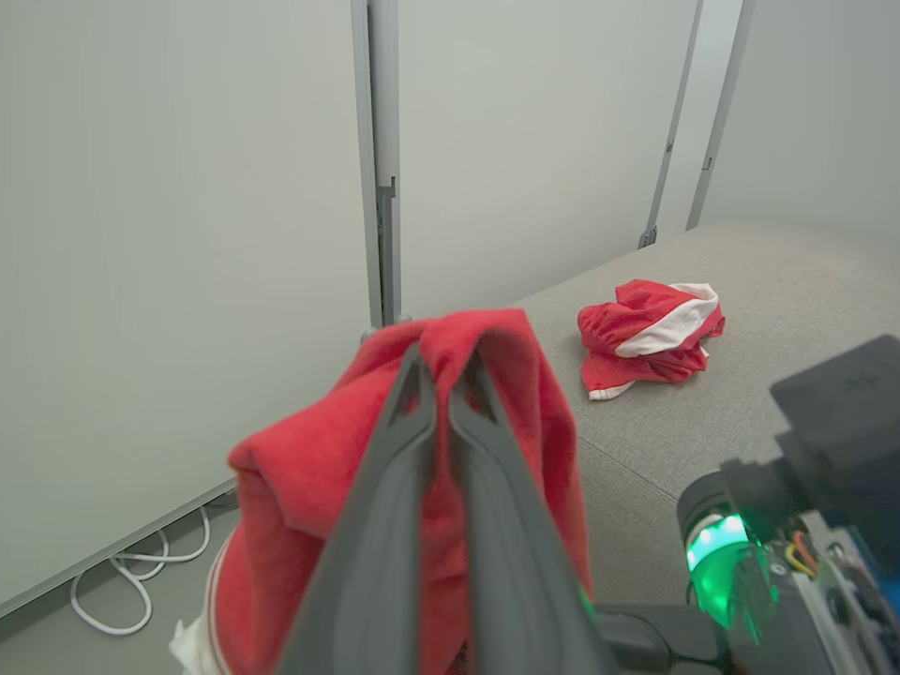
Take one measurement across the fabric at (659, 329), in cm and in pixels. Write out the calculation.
True span ≈ 14.1 cm
Endpoints: (588, 347), (722, 315)
Span in pixels = √((722 - 588)² + (347 - 315)²) = 138 px
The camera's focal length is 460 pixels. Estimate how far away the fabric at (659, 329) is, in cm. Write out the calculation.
Depth = focal length · true span / span in pixels = 460 · 14.1 / 138 = 47.0 cm
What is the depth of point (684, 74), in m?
1.291
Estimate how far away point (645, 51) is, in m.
1.106
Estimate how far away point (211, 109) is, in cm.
52.7
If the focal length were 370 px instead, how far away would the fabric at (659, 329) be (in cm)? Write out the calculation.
Depth = focal length · true span / span in pixels = 370 · 14.1 / 138 = 37.8 cm
